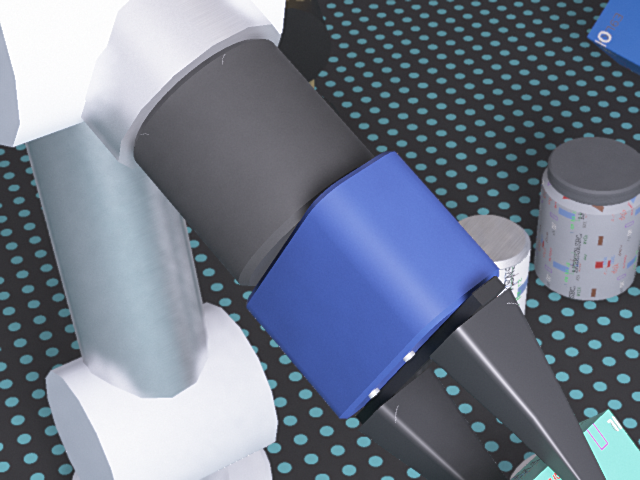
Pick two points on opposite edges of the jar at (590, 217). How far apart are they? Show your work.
True size ~ 13.8 cm
Opposite edges: (582, 300), (598, 137)
Size in the image = sqrt((598 - 582)**2 + (300 - 137)**2) = 164 px
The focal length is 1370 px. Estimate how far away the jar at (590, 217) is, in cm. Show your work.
Distance from the camera = focal length * true size / size in the image = 1370 * 13.8 / 164 = 115.3 cm
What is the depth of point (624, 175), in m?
1.11
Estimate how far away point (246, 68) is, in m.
0.53
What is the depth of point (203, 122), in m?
0.52
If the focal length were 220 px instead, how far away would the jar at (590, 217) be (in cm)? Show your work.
Distance from the camera = focal length * true size / size in the image = 220 * 13.8 / 164 = 18.5 cm
